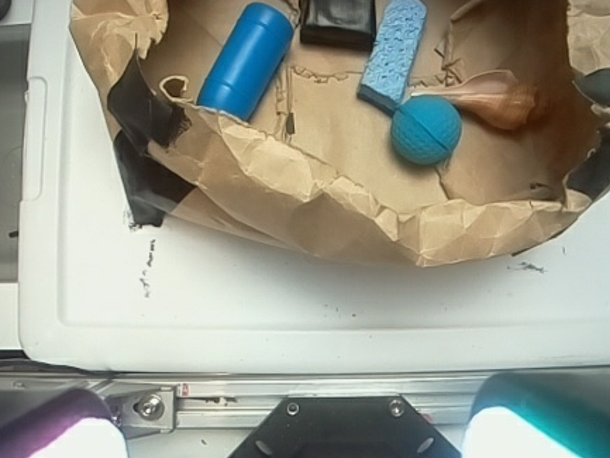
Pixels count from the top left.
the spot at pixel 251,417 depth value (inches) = 11.5
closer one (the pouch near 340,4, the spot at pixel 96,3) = spot at pixel 96,3
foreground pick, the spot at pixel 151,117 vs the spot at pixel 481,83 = spot at pixel 151,117
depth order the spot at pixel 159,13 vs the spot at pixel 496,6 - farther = spot at pixel 496,6
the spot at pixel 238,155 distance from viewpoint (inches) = 7.6
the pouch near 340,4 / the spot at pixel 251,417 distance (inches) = 10.5
